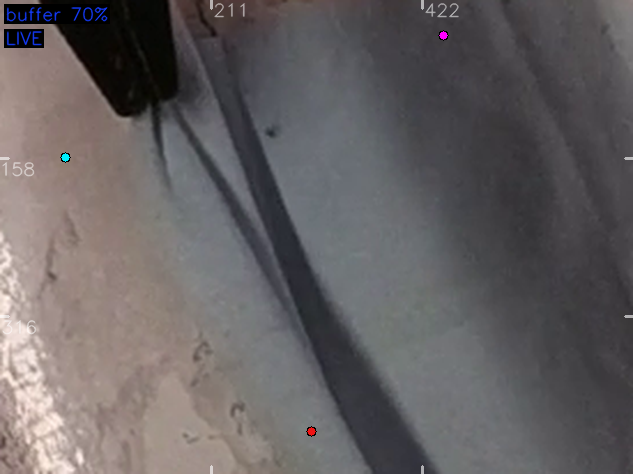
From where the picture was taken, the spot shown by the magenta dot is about 150 millimetres away.
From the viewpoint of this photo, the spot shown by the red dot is 126 millimetres away.
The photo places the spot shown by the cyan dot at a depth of 144 millimetres.
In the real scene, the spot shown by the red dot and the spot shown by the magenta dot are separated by 79 millimetres, point to point.
